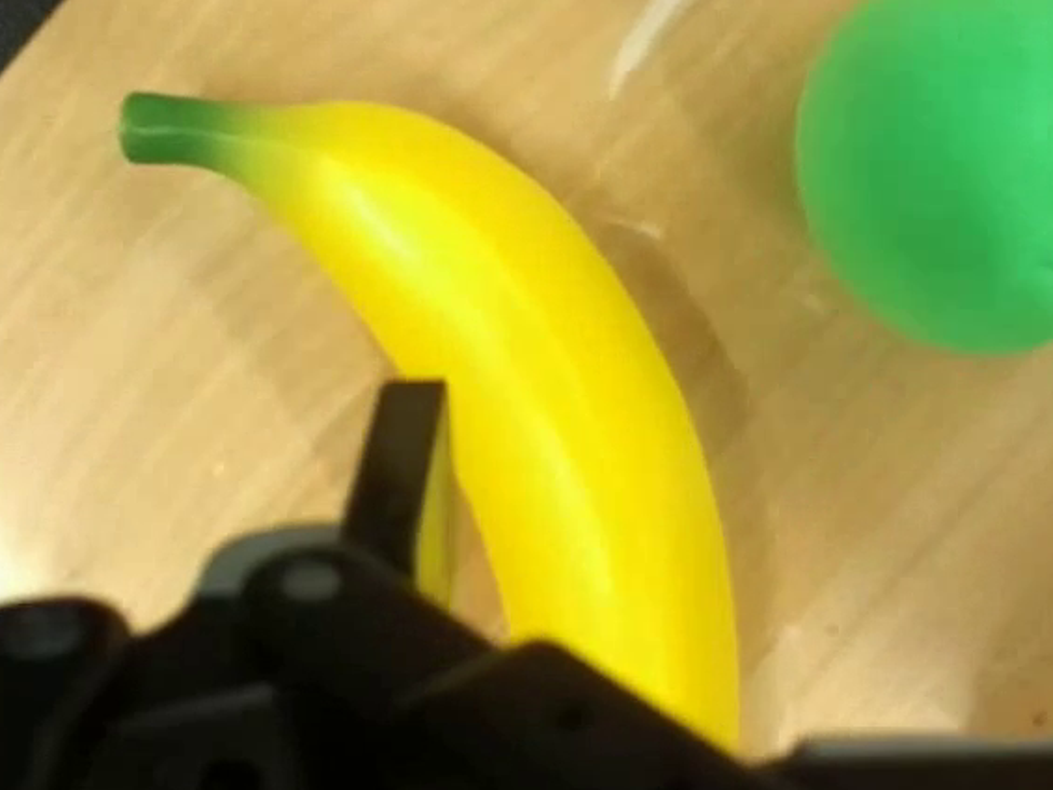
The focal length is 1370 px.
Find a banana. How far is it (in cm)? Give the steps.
Pixel: (485, 293)
Edges: (284, 107), (737, 665)
Apparent span = sqrt((737 - 284)**2 + (665 - 107)**2) = 719 px
Real span ~ 11.0 cm
Distance = focal length * real span / apparent span = 1370 * 11.0 / 719 = 21.0 cm
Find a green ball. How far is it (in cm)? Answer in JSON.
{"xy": [1007, 107], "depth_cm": 18.4}
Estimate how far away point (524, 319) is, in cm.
19.7
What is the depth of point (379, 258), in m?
0.20
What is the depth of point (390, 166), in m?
0.20
